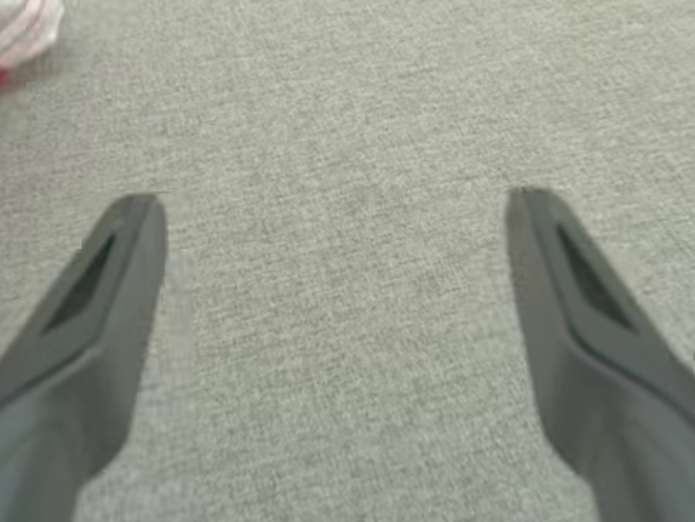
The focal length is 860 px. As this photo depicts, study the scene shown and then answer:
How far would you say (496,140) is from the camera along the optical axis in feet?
0.817

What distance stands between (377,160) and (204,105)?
0.195ft

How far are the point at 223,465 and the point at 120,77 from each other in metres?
0.141

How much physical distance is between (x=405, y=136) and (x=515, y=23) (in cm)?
7.3

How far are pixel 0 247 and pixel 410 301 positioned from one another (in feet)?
0.354

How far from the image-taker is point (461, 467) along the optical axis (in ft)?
0.610

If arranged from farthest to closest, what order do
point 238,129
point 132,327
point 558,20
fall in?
1. point 558,20
2. point 238,129
3. point 132,327

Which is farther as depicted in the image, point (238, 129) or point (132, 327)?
point (238, 129)

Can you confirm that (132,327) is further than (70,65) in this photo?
No

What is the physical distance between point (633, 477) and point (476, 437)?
11.5cm

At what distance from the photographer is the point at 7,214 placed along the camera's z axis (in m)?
0.231

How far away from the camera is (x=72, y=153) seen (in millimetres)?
247

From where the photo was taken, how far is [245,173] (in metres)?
0.241

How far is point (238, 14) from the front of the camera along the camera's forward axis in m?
0.296

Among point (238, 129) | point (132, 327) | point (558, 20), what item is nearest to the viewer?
point (132, 327)

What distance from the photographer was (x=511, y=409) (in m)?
0.194

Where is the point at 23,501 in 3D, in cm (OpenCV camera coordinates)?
(-2.6, 1.9, 7.0)

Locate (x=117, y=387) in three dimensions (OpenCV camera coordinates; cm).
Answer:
(-2.3, 1.3, 8.7)

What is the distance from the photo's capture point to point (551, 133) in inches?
9.89

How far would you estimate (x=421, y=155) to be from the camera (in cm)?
24.5

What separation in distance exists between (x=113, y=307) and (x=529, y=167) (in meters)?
0.173

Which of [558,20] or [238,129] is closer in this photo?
[238,129]

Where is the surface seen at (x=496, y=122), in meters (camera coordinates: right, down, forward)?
(0.044, -0.041, 0.255)
